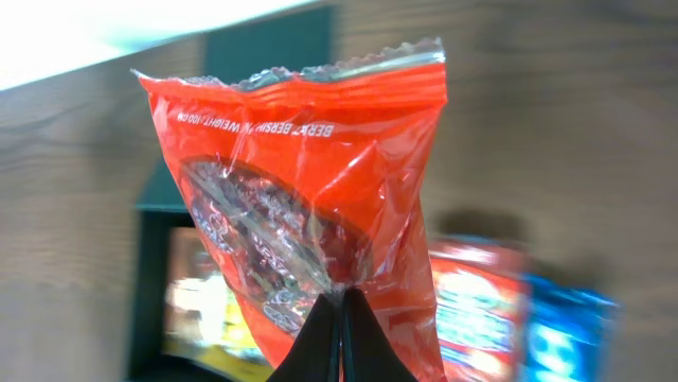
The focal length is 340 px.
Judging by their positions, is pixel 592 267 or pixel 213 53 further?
pixel 213 53

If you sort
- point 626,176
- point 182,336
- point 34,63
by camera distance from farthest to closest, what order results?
point 34,63, point 182,336, point 626,176

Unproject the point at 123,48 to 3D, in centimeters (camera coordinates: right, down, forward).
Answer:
(-33.0, -21.9, 52.9)

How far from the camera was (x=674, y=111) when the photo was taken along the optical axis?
27.0 cm

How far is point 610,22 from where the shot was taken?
292 mm

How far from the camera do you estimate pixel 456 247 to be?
28.4 cm

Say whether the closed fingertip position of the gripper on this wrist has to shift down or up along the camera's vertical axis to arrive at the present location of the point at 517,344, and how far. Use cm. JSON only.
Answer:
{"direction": "down", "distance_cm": 8.4}

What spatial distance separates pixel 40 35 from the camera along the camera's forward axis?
0.514 metres

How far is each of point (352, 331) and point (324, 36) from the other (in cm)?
38.8

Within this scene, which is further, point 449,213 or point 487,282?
point 449,213

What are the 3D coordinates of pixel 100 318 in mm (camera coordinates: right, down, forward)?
(-340, 187, 491)

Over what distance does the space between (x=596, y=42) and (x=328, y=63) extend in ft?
0.831

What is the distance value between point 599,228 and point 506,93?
13.9 centimetres

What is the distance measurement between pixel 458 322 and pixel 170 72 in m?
0.479

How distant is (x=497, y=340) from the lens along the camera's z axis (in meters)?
0.264

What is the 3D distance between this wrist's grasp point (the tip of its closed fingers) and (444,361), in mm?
227

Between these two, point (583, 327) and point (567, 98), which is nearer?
point (583, 327)

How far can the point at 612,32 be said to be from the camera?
0.291 metres

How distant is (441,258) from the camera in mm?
286

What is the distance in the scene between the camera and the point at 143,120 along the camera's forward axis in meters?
0.496

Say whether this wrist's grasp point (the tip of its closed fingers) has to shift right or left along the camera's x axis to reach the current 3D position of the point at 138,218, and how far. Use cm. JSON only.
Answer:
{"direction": "left", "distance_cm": 21.2}

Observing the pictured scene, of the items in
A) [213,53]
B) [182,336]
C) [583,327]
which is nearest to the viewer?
[583,327]

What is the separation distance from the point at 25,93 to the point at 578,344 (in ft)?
2.884

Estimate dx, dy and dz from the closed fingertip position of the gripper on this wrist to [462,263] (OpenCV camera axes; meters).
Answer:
(0.103, 0.025, 0.184)

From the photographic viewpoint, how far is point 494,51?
0.325m

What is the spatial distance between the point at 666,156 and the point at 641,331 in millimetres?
138

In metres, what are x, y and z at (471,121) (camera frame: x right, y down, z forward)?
(0.130, -0.065, 0.327)
